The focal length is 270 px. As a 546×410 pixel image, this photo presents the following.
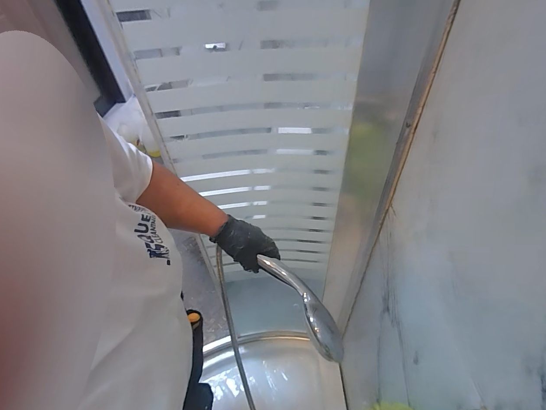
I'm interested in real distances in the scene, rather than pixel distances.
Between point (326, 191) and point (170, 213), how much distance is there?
272mm

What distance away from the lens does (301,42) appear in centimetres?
33.7

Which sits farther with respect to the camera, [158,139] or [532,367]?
[158,139]

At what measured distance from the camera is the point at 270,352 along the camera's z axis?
3.339ft

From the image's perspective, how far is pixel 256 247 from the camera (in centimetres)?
45.7

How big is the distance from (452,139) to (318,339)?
1.101 feet

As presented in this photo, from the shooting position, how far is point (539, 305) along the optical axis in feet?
0.659

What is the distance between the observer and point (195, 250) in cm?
148.6

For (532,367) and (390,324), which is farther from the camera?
(390,324)

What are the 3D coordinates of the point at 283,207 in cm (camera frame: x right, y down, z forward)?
(2.0, 0.5, 53.7)

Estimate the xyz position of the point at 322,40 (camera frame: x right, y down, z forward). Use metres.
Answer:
(0.062, -0.204, 0.333)

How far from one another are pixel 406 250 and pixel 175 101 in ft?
1.346

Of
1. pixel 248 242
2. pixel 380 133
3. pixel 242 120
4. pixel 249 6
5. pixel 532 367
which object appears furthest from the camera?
pixel 380 133

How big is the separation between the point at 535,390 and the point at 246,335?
904 mm

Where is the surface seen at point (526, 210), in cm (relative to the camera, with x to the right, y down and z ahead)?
(19.5, 0.4, 20.4)

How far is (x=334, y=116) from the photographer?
0.392m

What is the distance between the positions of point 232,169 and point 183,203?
0.112 meters

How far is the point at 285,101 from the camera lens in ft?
1.279

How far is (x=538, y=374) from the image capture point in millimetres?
205

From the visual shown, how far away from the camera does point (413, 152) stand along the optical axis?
0.369 meters

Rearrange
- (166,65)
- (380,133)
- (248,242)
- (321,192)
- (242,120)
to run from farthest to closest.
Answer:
(380,133)
(321,192)
(248,242)
(242,120)
(166,65)

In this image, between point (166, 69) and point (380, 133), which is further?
point (380, 133)
